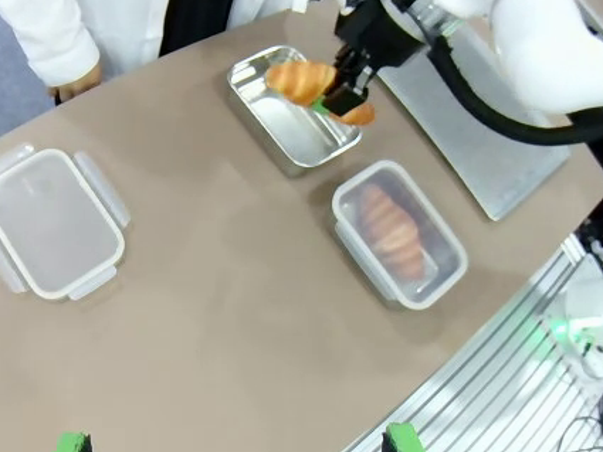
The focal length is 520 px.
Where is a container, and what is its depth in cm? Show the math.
Pixel: (400, 231)
Opposite edges: (351, 177), (440, 296)
Apparent size = √((440 − 351)² + (296 − 177)²) = 149 px
Physical size ≈ 19.5 cm
Depth = focal length × physical size / apparent size = 520 × 19.5 / 149 = 68.1 cm
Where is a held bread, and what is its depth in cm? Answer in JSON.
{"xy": [314, 82], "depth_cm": 55.3}
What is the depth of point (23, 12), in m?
0.541
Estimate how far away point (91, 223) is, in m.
0.619
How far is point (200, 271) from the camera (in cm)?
63.8
